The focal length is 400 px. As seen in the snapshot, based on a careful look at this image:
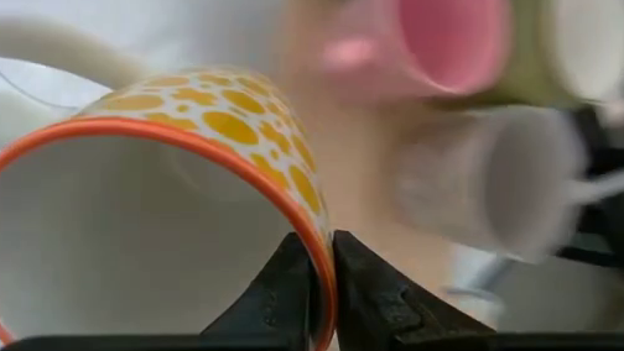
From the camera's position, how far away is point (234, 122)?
0.314 ft

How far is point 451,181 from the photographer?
27.2 centimetres

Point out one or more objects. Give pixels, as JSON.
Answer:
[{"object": "yellow-dotted mug", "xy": [192, 166]}]

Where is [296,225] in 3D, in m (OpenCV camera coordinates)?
(-0.003, 0.010, 0.082)

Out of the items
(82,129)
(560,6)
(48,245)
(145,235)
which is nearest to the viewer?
(82,129)

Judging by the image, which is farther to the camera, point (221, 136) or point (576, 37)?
point (576, 37)

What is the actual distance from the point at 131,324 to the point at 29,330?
0.03 metres

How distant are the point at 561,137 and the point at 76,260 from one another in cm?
30.4

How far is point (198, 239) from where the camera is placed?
0.16 meters

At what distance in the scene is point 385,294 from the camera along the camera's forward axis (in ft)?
0.23

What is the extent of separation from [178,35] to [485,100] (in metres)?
0.29

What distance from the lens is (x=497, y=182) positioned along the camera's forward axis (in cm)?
33.9

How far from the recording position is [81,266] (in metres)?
0.12

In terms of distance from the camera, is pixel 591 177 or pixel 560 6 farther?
pixel 591 177

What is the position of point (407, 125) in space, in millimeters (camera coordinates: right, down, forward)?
(80, -42, 343)

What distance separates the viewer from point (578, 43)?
0.26 metres

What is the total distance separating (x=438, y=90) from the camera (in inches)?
9.19
